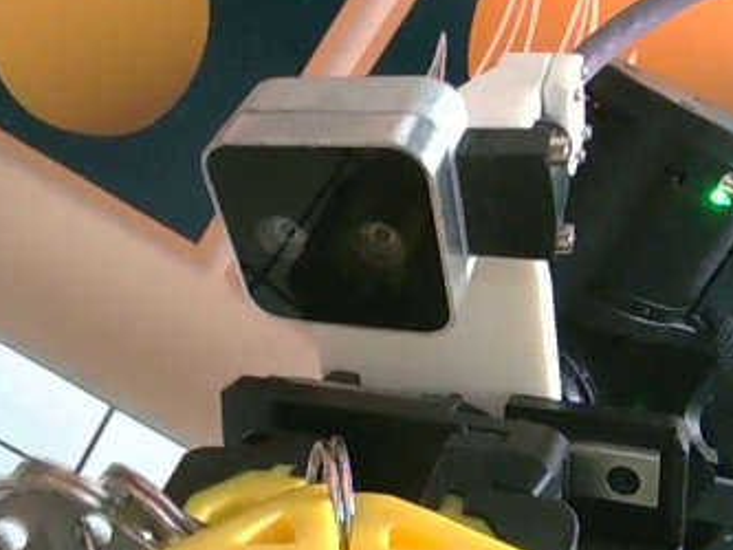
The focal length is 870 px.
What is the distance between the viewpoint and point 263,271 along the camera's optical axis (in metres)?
0.168

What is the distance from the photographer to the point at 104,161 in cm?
67.1

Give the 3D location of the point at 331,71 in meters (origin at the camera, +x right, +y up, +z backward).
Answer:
(-0.027, 0.153, -0.644)

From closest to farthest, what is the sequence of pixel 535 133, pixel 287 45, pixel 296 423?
pixel 535 133 < pixel 296 423 < pixel 287 45

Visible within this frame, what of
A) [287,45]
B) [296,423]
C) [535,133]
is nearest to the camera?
[535,133]

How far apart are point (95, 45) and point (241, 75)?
112 millimetres

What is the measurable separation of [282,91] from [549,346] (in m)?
0.072

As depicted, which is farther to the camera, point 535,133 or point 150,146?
point 150,146

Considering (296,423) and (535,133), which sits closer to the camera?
(535,133)

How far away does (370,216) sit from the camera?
0.152 m

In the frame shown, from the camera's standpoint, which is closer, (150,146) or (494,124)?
(494,124)

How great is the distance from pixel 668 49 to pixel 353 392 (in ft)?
1.770

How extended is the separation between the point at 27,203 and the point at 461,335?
58.4 cm

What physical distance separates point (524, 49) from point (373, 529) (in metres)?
0.597

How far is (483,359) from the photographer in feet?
0.588

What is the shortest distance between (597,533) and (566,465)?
0.023m

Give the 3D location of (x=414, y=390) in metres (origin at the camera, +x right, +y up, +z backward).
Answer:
(0.010, -0.024, -0.189)

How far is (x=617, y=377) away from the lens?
248 millimetres

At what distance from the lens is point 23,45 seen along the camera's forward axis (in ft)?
2.090

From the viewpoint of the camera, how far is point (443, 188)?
0.476 ft

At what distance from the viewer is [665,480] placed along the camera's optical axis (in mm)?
170

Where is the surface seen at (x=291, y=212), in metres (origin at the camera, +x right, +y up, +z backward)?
(-0.014, 0.011, -0.156)

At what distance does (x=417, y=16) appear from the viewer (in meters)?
0.628
